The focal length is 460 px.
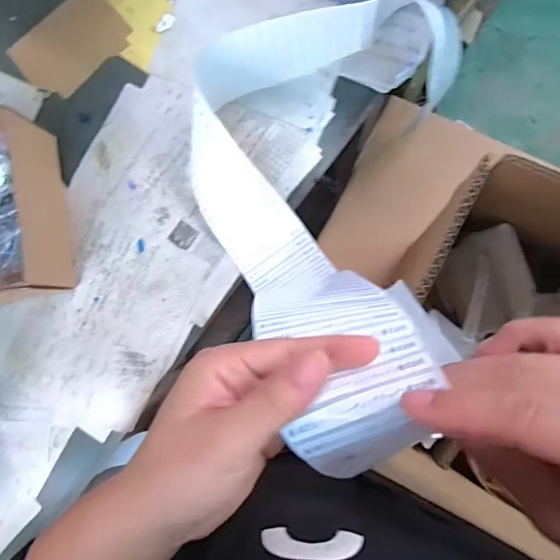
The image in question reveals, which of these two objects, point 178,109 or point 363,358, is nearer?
point 363,358

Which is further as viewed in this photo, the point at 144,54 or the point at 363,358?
the point at 144,54

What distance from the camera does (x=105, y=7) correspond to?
531 mm

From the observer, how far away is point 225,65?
0.457 metres

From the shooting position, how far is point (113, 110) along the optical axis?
527 millimetres

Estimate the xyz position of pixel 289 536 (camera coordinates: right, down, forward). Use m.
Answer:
(0.004, 0.121, 0.225)

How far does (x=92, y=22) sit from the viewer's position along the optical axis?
20.87 inches

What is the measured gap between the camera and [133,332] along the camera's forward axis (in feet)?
1.654

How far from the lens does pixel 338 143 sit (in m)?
0.513

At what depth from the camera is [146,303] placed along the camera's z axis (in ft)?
1.654

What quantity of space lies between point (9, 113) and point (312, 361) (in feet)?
1.377

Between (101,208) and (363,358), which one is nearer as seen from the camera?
(363,358)

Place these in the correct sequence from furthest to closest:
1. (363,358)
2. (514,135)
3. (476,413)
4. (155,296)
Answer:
(514,135) > (155,296) > (363,358) > (476,413)

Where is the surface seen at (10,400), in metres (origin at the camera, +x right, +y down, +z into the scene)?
(-0.299, 0.133, 0.506)

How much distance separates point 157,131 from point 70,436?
35.3cm

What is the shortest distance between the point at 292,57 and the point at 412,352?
370 millimetres

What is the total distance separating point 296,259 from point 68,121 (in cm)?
31.6

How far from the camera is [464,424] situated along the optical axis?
0.595ft

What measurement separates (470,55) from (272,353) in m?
1.349

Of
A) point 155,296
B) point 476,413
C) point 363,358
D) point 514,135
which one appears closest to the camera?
point 476,413

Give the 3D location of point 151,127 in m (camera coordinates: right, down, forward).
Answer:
(-0.148, -0.176, 0.521)

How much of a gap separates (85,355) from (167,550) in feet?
1.060

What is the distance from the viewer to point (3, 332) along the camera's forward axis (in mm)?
514
